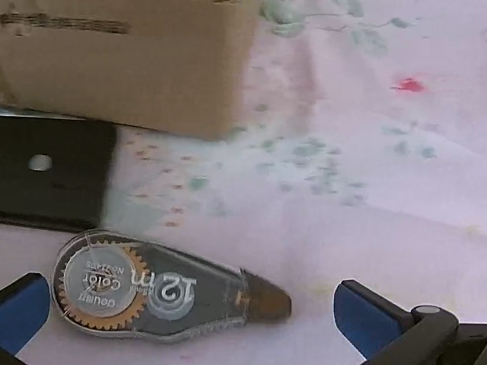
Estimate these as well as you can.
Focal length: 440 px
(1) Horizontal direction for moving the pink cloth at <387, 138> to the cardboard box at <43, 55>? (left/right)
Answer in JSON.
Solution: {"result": "left"}
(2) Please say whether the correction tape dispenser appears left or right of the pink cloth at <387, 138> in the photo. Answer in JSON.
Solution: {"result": "left"}
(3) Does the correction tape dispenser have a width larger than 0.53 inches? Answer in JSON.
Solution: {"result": true}
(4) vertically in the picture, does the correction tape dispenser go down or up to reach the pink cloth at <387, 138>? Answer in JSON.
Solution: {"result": "up"}
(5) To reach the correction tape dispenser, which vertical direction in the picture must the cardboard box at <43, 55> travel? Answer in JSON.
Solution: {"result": "down"}
